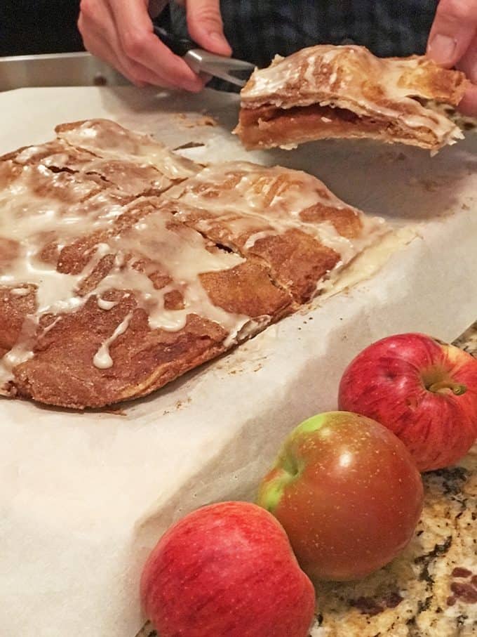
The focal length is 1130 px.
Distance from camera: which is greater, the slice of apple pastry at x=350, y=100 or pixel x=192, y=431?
The slice of apple pastry at x=350, y=100 is the farther one.
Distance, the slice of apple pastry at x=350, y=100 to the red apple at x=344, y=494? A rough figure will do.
263 millimetres or so.
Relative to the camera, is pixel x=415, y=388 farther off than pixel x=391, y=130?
No.
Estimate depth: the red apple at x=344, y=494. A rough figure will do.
Somewhere near 471 millimetres.
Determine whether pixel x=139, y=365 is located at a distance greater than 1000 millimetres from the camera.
No.
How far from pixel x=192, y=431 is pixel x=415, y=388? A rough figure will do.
Somewhere around 104 millimetres.
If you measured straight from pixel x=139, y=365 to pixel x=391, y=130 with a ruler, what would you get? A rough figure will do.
About 205 millimetres, straight-line.
